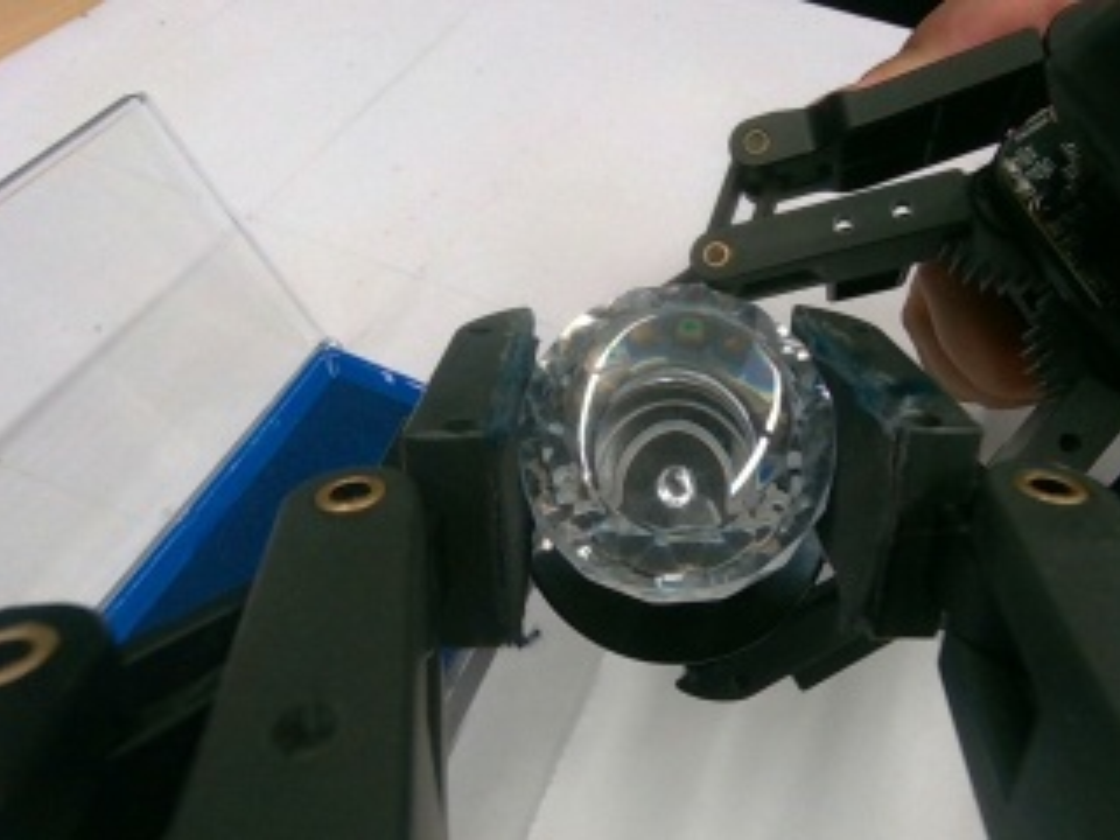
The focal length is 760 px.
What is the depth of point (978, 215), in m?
0.129
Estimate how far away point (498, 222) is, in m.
0.299
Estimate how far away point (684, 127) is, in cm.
34.7
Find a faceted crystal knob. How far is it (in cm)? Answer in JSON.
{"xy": [677, 435], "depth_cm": 9.5}
